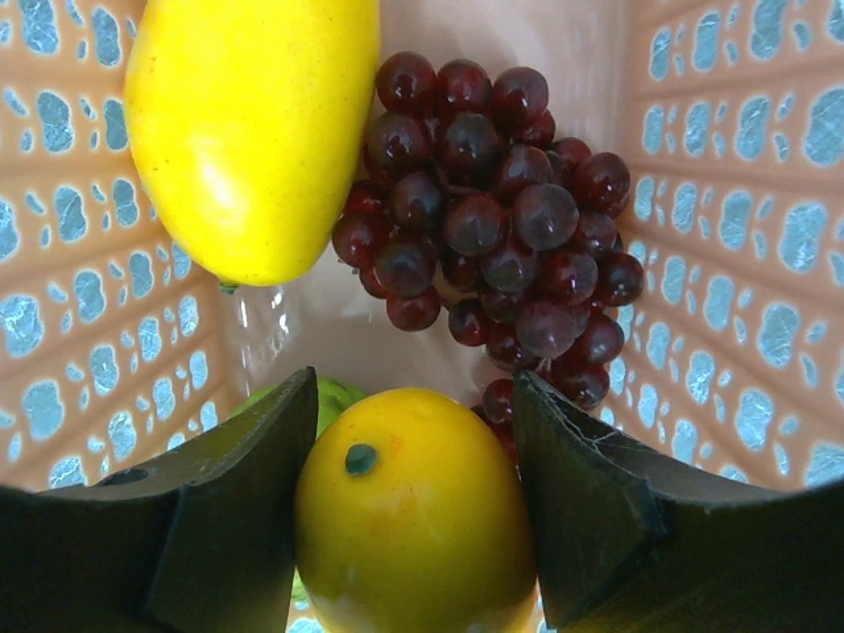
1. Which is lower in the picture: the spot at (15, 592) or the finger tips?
The spot at (15, 592).
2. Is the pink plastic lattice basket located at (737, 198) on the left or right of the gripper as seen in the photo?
Right.
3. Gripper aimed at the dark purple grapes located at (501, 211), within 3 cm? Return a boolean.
False
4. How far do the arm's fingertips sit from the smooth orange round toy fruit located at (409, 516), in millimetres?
About 57 mm.
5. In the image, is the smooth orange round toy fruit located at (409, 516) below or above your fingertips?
Below.
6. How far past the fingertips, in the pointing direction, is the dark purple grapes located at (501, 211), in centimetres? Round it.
About 3 cm.
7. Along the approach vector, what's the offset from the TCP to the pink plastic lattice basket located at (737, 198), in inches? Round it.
About 1 in.
